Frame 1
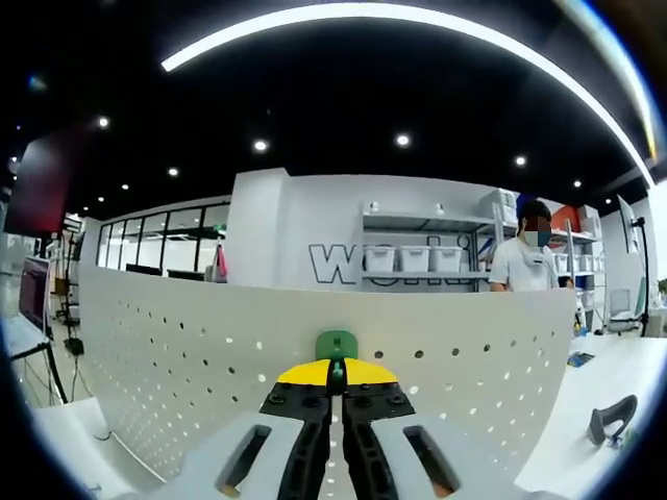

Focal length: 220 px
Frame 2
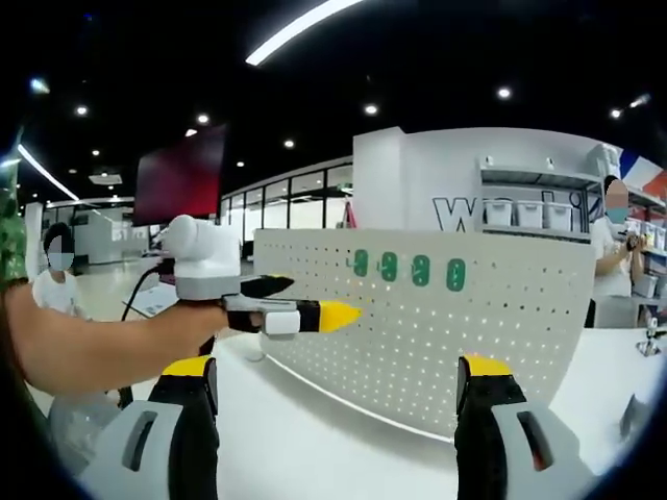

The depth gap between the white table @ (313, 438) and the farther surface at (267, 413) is 5.6cm.
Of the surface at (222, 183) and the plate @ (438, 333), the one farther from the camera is the surface at (222, 183).
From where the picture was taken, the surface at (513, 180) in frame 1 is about 246.9cm away.
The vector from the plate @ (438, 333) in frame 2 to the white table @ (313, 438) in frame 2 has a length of 29.3cm.
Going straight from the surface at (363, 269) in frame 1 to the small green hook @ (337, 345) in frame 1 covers 193.6cm.
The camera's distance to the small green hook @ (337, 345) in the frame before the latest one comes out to 11.6cm.
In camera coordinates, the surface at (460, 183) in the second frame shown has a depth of 224.9cm.
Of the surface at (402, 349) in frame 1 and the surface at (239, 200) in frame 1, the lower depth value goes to the surface at (402, 349) in frame 1.
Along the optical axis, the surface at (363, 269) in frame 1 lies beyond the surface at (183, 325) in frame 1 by 189.3cm.
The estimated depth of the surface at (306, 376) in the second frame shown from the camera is 48.2cm.
